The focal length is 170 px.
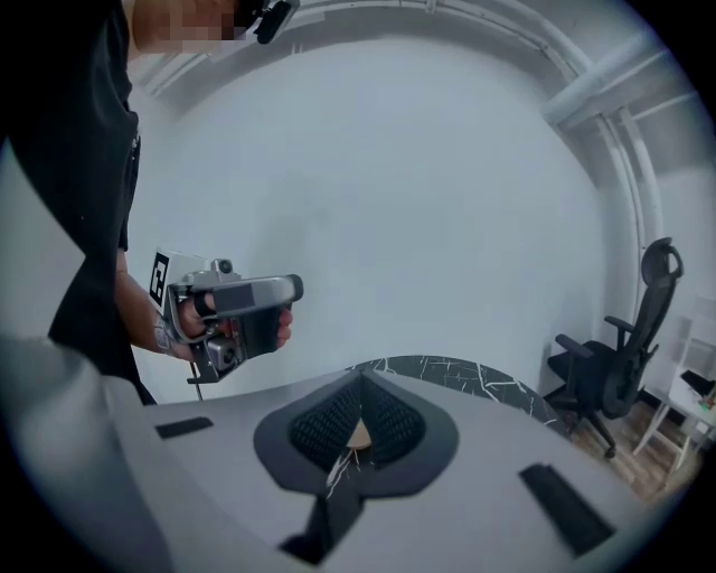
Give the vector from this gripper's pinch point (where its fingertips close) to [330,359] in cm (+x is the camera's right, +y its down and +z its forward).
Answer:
(-13.6, 28.7, 63.0)

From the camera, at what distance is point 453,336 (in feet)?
2.315

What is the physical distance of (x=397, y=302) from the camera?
27.69 inches

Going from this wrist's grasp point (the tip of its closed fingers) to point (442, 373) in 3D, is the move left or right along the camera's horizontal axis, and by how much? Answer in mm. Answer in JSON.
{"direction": "right", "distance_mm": 306}

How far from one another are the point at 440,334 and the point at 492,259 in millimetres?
426

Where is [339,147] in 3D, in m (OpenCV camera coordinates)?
(-0.098, -0.625, 0.624)

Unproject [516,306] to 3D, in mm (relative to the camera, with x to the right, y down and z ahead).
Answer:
(787, 99, 675)

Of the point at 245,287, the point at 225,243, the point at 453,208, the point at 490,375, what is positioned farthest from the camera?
the point at 225,243

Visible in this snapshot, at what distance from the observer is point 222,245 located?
72.0 cm

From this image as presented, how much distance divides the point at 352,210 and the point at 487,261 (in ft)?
2.098

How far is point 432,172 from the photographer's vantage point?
621 millimetres

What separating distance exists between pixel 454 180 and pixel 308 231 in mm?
686

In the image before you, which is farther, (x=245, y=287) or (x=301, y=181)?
(x=301, y=181)

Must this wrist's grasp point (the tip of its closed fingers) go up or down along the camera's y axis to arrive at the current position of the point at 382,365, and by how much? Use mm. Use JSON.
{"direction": "down", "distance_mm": 282}

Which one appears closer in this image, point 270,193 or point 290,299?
point 290,299

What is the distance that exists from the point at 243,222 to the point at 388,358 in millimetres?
949

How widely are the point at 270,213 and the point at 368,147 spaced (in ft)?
1.753

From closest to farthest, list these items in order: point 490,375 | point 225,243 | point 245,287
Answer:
point 245,287 → point 490,375 → point 225,243

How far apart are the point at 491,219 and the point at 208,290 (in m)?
0.953

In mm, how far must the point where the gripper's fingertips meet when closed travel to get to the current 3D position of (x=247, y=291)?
112

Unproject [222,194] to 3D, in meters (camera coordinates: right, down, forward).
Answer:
(-0.748, -0.497, 0.683)

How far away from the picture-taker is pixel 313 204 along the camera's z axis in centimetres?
66.8

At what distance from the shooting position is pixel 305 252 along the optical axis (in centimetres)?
69.6

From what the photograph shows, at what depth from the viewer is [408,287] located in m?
0.692

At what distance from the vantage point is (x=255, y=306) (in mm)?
138

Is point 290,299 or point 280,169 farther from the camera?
point 280,169

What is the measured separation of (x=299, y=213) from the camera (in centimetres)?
67.6
